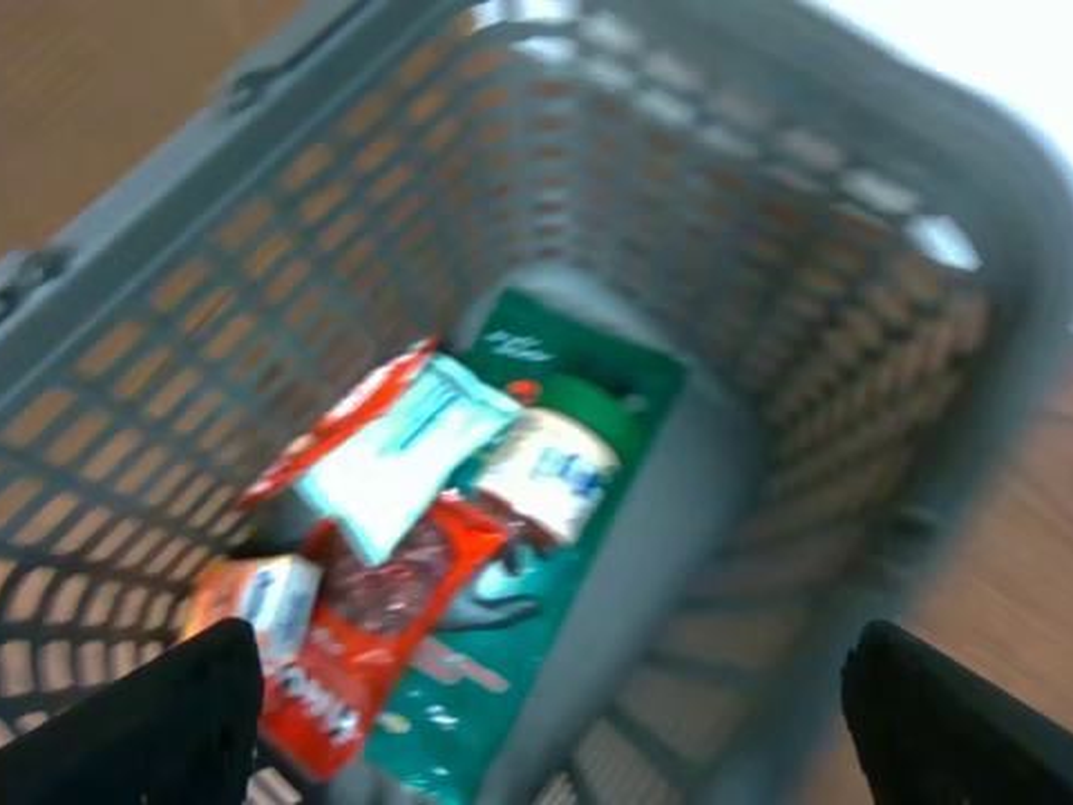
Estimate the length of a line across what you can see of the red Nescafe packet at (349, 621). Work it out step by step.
Actual size: about 15.7 cm
Edges: (270, 734), (436, 499)
Size in pixels = sqrt((436 - 270)^2 + (734 - 499)^2) = 288 px
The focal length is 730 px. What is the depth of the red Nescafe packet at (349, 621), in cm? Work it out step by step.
Depth = focal length * actual size / size in pixels = 730 * 15.7 / 288 = 39.8 cm
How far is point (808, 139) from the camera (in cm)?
31.4
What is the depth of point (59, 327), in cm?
26.4
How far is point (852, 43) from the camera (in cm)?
28.1
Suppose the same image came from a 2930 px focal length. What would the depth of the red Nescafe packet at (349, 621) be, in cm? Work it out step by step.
Depth = focal length * actual size / size in pixels = 2930 * 15.7 / 288 = 159.7 cm
